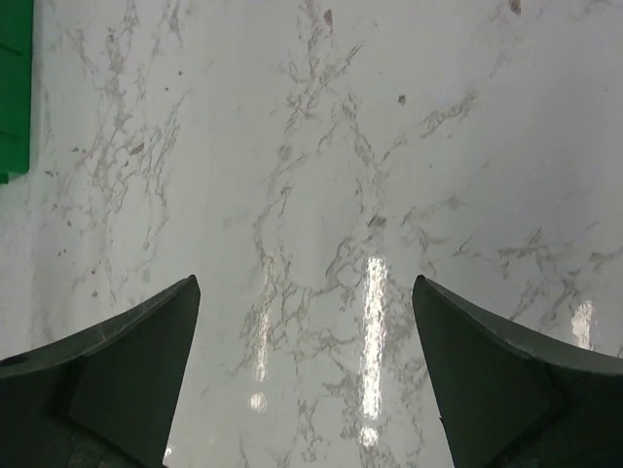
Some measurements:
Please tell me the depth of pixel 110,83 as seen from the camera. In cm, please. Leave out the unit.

43.8

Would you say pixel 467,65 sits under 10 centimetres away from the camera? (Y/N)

N

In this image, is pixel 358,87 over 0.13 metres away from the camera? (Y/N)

Y

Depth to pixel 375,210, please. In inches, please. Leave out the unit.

10.1

